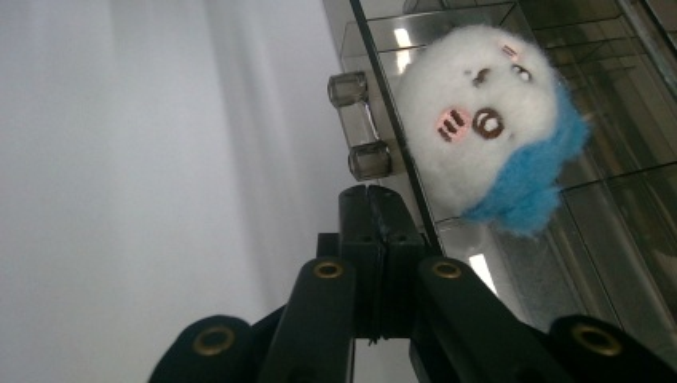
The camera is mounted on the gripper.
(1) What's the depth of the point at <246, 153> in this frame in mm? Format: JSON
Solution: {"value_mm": 182}
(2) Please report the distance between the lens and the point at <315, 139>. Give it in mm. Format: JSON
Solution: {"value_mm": 192}
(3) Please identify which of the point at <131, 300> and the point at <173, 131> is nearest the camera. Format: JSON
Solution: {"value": "point at <131, 300>"}
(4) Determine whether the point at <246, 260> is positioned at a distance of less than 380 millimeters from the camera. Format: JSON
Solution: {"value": true}
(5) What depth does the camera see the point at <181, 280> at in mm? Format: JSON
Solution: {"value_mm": 157}
